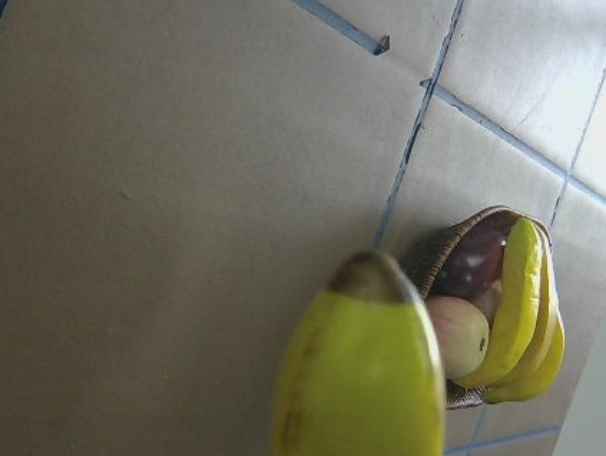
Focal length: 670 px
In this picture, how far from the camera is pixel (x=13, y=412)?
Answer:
39.2cm
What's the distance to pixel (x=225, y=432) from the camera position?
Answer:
54.4cm
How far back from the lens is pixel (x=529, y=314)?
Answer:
67.4cm
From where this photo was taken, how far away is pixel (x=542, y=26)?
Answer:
74.6cm
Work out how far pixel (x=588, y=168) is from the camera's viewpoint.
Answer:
97.7cm
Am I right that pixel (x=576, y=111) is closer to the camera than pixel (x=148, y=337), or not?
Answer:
Nope
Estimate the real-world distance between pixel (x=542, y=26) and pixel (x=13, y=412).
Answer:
65.4cm
